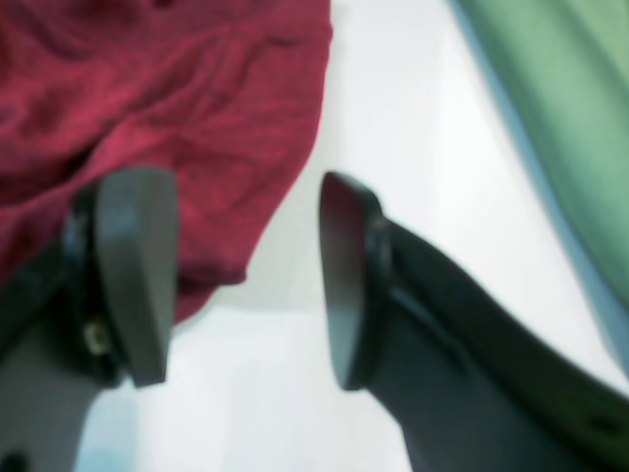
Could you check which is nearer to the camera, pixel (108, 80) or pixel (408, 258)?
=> Pixel (408, 258) is nearer the lens.
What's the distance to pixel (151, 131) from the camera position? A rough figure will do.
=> Pixel (151, 131) sits about 0.18 meters away.
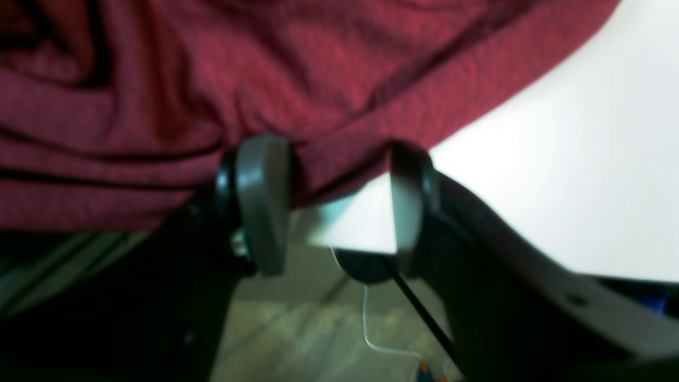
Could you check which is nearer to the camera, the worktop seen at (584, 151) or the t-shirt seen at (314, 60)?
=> The t-shirt is nearer the lens.
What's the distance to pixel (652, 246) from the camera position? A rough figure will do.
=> Pixel (652, 246) sits about 0.17 meters away.
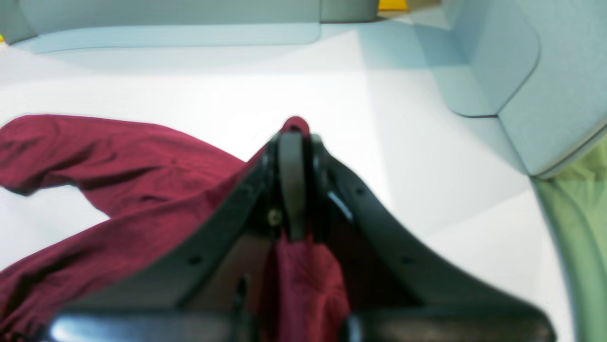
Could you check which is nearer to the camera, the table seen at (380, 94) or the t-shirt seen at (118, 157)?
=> The t-shirt is nearer the lens.
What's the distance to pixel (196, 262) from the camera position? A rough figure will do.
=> Pixel (196, 262) sits about 0.06 meters away.
